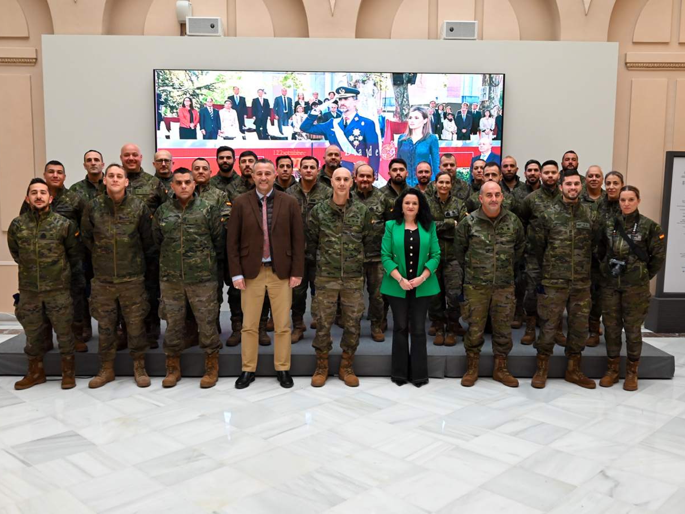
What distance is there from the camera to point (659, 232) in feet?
15.3

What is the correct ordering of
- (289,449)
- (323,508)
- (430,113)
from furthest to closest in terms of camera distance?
(430,113), (289,449), (323,508)

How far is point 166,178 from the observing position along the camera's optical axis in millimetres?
5770

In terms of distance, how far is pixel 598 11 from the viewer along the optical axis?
7.46 m

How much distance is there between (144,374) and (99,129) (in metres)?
3.64

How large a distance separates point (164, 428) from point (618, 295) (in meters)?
3.68

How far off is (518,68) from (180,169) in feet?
15.6

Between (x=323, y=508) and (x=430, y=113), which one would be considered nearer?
(x=323, y=508)

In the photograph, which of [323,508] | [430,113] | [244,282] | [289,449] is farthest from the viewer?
[430,113]

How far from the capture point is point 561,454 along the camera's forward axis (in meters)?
3.61

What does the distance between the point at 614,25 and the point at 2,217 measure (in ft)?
27.8

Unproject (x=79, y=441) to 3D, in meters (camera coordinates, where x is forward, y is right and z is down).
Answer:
(3.78, -1.72, 1.21)

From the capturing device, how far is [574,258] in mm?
4755

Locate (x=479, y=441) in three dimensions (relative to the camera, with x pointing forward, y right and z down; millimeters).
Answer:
(3795, 897, 1215)

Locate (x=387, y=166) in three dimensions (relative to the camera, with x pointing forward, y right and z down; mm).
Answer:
(7413, 573, -1156)

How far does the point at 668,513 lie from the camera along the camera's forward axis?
2966 millimetres

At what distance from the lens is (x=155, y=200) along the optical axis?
208 inches

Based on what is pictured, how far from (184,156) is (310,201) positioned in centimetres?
239

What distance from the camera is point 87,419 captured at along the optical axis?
13.6ft

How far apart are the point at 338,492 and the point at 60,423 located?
2.20 meters

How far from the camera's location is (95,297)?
4702mm

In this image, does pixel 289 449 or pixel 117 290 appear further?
pixel 117 290
